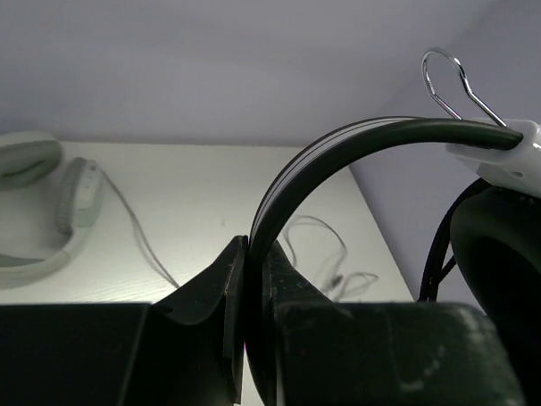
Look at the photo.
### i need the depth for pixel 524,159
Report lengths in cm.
Roughly 11.6 centimeters from the viewpoint.

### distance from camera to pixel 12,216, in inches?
Estimated at 19.8 inches.

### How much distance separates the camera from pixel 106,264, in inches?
It's 21.4 inches away.

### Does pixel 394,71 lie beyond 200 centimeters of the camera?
no

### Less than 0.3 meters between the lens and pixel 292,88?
no

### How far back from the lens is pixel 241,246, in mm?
Depth: 127 millimeters.

